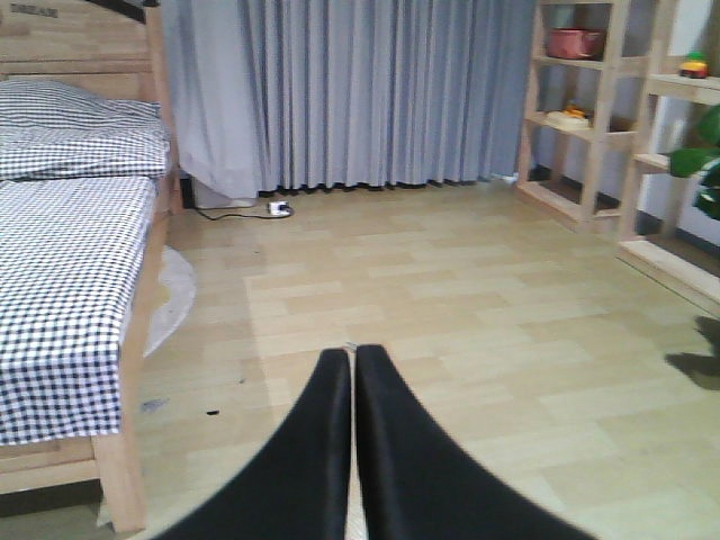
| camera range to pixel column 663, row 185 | 2.62m |
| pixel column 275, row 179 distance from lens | 3.28m |
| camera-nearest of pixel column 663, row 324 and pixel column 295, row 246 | pixel column 663, row 324 |
